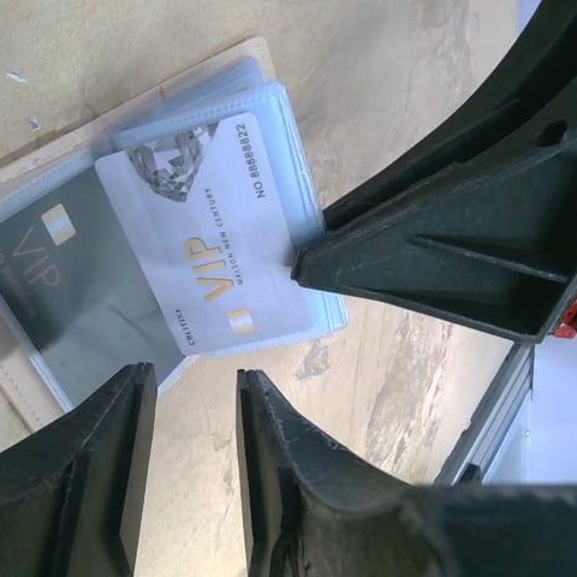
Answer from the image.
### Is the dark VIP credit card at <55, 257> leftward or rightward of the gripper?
left

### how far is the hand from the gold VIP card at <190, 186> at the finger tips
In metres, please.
0.061 m

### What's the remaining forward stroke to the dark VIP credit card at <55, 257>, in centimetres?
3.7 cm

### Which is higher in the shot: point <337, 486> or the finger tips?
the finger tips

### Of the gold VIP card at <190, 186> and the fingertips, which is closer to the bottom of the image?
the fingertips

